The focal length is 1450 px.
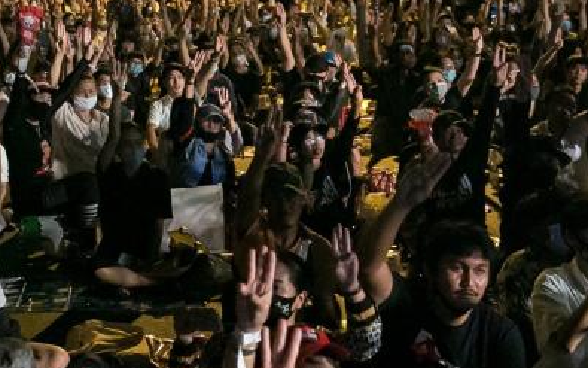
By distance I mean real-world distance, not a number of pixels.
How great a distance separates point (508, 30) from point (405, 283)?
1464 centimetres

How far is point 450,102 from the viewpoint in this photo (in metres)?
11.9

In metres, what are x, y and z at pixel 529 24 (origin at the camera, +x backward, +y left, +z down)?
(-20.75, -3.28, -2.23)

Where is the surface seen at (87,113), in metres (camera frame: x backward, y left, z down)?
(-11.54, 1.65, -0.56)

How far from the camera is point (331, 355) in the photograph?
452 cm

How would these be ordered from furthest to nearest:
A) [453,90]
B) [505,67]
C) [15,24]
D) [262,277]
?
1. [15,24]
2. [453,90]
3. [505,67]
4. [262,277]

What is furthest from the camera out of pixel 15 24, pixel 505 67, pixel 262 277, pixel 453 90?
pixel 15 24

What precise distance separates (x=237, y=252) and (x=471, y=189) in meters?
1.81

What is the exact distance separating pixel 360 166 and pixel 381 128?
0.99 m

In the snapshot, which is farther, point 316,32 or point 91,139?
point 316,32

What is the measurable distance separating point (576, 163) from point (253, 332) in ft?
17.8

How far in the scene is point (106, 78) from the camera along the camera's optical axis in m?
12.0

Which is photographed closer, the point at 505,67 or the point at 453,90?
the point at 505,67

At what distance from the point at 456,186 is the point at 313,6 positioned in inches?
638

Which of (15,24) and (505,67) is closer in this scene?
(505,67)

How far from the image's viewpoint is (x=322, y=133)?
33.2ft

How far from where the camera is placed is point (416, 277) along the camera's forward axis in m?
7.42

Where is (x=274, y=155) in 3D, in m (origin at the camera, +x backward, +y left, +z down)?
(-8.30, 0.11, -0.16)

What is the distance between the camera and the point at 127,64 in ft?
48.0

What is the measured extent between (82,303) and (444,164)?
4345 mm

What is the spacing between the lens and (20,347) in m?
4.45

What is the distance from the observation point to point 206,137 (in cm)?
1116

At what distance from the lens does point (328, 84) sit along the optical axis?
1313cm
